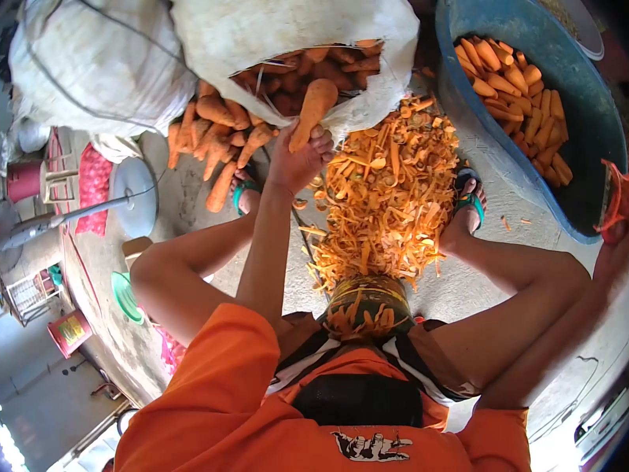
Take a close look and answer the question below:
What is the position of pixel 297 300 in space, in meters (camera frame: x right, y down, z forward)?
(-0.061, 0.234, 0.864)

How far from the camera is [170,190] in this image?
85.7 cm

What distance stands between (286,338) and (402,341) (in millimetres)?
223

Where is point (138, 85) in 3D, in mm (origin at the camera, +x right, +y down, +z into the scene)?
(-412, -362, 380)

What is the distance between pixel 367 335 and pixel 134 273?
1.519 ft

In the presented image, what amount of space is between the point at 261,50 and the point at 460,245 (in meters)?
0.638

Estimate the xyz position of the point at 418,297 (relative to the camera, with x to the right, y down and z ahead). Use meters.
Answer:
(0.350, 0.203, 0.744)

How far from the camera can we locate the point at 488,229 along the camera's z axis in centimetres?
63.7

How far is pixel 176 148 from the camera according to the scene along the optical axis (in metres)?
0.750

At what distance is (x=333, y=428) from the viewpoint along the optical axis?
0.712ft

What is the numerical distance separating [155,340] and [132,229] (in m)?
0.835

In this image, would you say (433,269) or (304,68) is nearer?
(304,68)

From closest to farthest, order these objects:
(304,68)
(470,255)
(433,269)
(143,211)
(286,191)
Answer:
(286,191) → (470,255) → (304,68) → (433,269) → (143,211)

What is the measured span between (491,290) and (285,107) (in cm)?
89.4

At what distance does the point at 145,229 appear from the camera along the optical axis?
3.167 feet

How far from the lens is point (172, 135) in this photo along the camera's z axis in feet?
2.444

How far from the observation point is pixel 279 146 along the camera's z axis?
14.86 inches

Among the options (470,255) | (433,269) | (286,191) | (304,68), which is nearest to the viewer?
(286,191)

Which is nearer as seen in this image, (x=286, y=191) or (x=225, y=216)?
(x=286, y=191)

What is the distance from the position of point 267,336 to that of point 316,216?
507 millimetres

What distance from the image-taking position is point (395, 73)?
1.513 ft

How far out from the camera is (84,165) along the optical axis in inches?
30.39

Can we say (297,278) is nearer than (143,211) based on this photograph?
Yes
